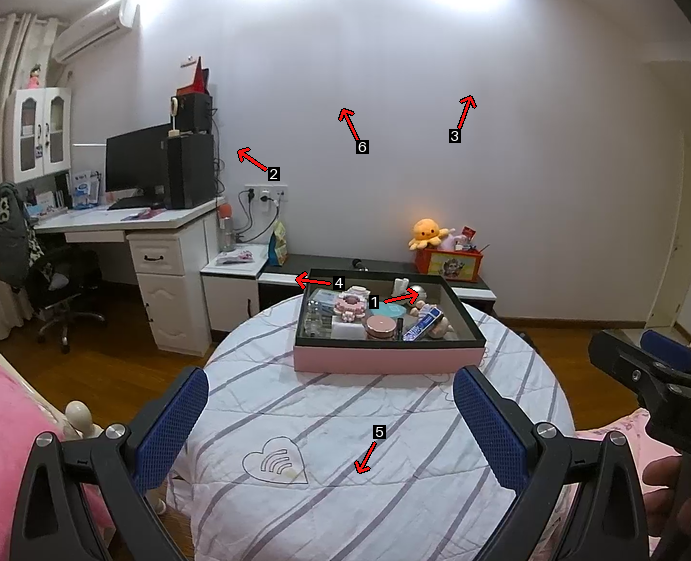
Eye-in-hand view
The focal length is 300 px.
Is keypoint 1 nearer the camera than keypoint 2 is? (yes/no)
yes
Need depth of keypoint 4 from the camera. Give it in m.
roughly 1.37 meters
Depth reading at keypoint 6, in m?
roughly 1.34 meters
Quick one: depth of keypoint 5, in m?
roughly 0.26 meters
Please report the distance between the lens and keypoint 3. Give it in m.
roughly 1.27 meters
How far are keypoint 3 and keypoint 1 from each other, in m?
roughly 1.35 meters
